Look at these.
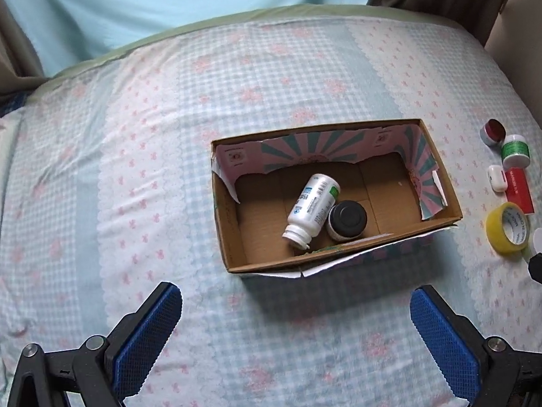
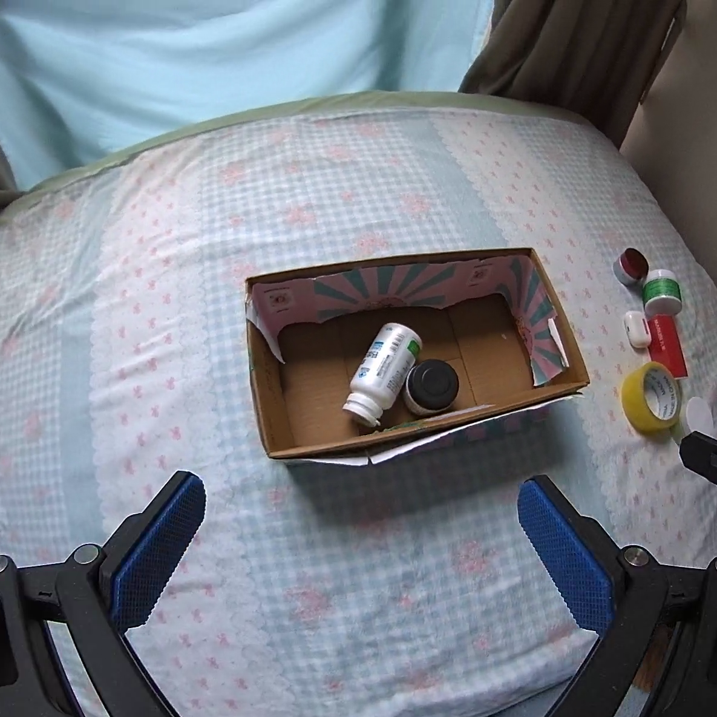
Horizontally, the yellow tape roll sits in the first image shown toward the right.
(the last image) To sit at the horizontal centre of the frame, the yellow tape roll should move left.
